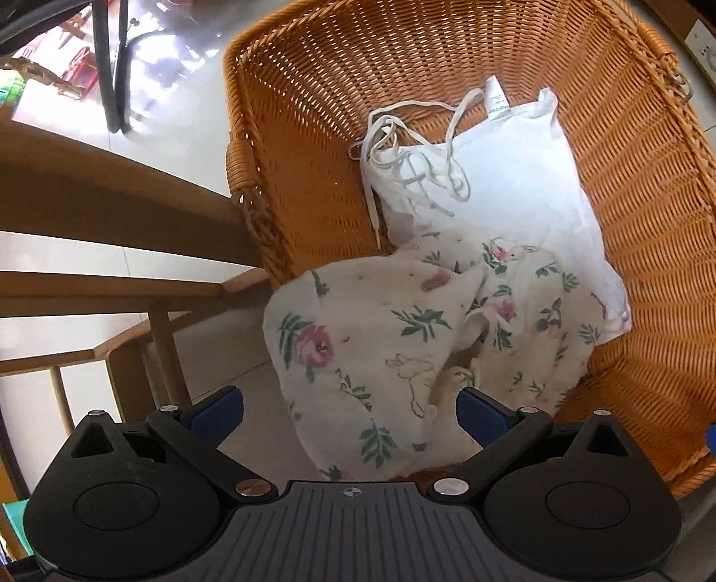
For this image, determine the depth of the small tag seen at (497,101). Round it.
About 25 centimetres
Please tell me the depth of the surface at (638,238) as seen from the camera. Round it.
About 17 centimetres
Which is farther away in this picture, the surface at (450,144) or the surface at (573,230)?
The surface at (450,144)
Give me the depth of the big woven basket seen at (313,134). Round it.
About 27 centimetres
Which has more distance from the camera: the surface at (623,226) or the surface at (300,126)?
The surface at (300,126)
For this image, is the surface at (629,177) less than 36 centimetres away from the camera? (yes/no)
Yes
